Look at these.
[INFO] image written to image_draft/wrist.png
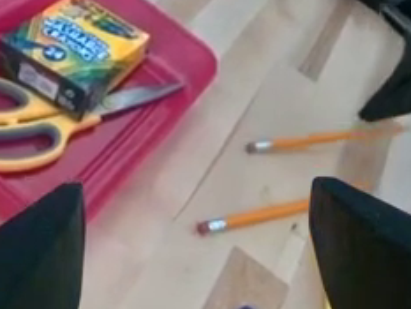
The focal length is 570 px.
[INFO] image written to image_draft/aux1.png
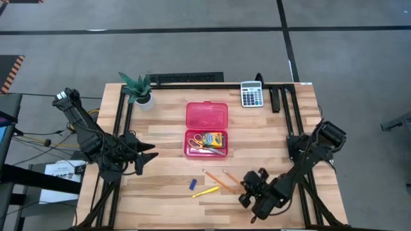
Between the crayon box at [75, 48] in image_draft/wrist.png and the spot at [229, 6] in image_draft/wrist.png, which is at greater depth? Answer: the spot at [229, 6] in image_draft/wrist.png
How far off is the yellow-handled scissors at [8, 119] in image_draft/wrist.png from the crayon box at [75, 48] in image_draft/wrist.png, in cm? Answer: 6.7 cm
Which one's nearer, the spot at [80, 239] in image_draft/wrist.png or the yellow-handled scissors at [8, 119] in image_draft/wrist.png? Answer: the spot at [80, 239] in image_draft/wrist.png
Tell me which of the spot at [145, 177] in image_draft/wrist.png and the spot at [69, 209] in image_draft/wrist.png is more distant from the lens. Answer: the spot at [145, 177] in image_draft/wrist.png
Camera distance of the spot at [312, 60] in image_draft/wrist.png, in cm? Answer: 59.6 cm
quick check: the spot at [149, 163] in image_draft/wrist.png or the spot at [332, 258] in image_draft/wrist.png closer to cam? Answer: the spot at [332, 258] in image_draft/wrist.png
